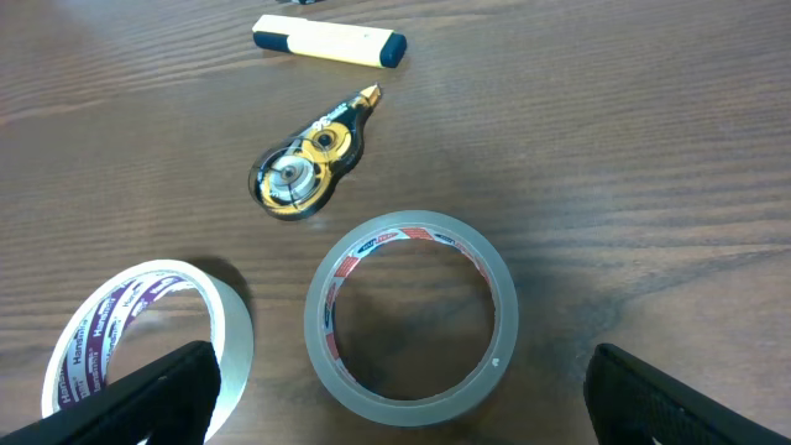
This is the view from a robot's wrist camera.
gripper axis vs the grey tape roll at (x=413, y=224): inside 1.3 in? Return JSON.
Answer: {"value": true}
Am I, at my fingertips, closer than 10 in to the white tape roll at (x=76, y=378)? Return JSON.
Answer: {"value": true}
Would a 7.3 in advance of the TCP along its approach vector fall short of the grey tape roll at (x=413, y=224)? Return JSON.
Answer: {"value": false}
